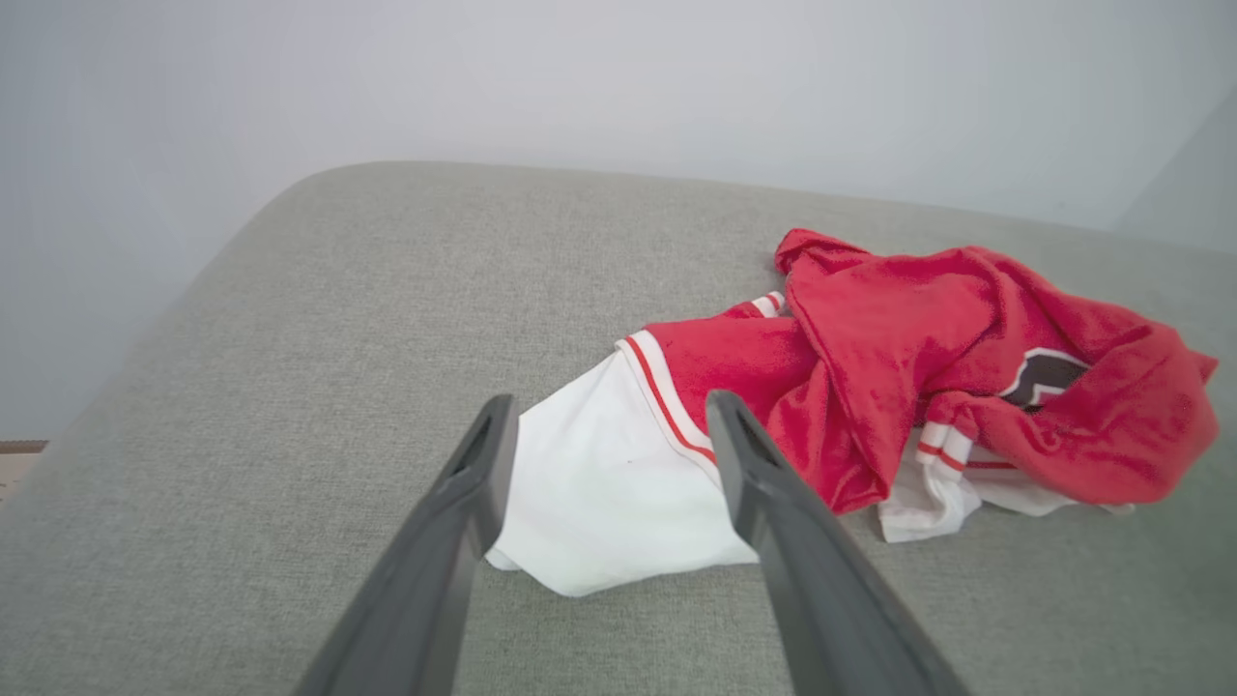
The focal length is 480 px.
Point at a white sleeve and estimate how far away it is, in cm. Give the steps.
Location: (598, 483)
Opposite edges: (518, 570), (689, 449)
Span in the image = √((689 − 518)² + (570 − 449)²) = 209 px
Actual span ≈ 8.9 cm
Depth = focal length × actual span / span in the image = 480 × 8.9 / 209 = 20.4 cm
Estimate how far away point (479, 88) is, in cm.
52.9
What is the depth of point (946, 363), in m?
0.207
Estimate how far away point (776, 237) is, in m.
0.364
